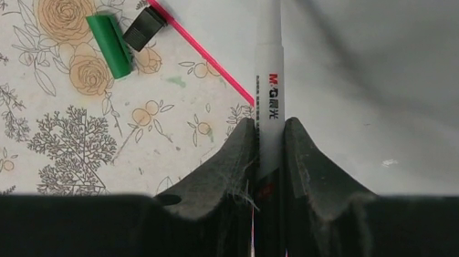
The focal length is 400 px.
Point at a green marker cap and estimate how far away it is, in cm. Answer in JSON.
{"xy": [102, 23], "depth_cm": 23.9}
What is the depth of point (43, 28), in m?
0.249
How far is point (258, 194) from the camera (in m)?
0.118
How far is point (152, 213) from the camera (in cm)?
3.6
